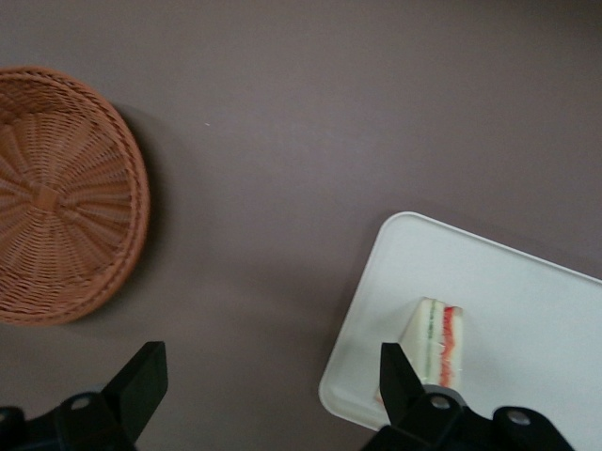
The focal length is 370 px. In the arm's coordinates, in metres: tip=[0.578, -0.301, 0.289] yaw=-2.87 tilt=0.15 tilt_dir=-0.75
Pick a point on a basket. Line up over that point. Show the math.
Basket: pixel (73, 185)
Where the gripper would land: (310, 263)
Error right in the image ≈ -0.287 m
Error up in the image ≈ 0.100 m
Image right, in the arm's axes = (cos(yaw), sin(yaw)) = (cos(-2.87), sin(-2.87)) = (-0.963, -0.268)
Image up, in the arm's axes = (-sin(yaw), cos(yaw)) = (0.268, -0.963)
Move = error right · image right + error up · image up = -0.287 · (-0.963, -0.268) + 0.100 · (0.268, -0.963) = (0.303, -0.019) m
Target = tip + move = (0.578, -0.301) + (0.303, -0.019) = (0.881, -0.320) m
Length of the move = √(0.303² + (-0.019)²) = 0.304 m
Lined up before moving (within 0.02 m)? 0.304 ≥ 0.02, so no
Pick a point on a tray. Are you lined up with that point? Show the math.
Tray: pixel (531, 310)
Where the gripper would land: (310, 263)
Error right in the image ≈ 0.261 m
Error up in the image ≈ -0.057 m
Image right, in the arm's axes = (cos(yaw), sin(yaw)) = (cos(-2.87), sin(-2.87)) = (-0.963, -0.268)
Image up, in the arm's axes = (-sin(yaw), cos(yaw)) = (0.268, -0.963)
Move = error right · image right + error up · image up = 0.261 · (-0.963, -0.268) + (-0.057) · (0.268, -0.963) = (-0.267, -0.015) m
Target = tip + move = (0.578, -0.301) + (-0.267, -0.015) = (0.311, -0.316) m
Length of the move = √((-0.267)² + (-0.015)²) = 0.267 m
Lined up (within 0.02 m)? 0.267 ≥ 0.02, so no
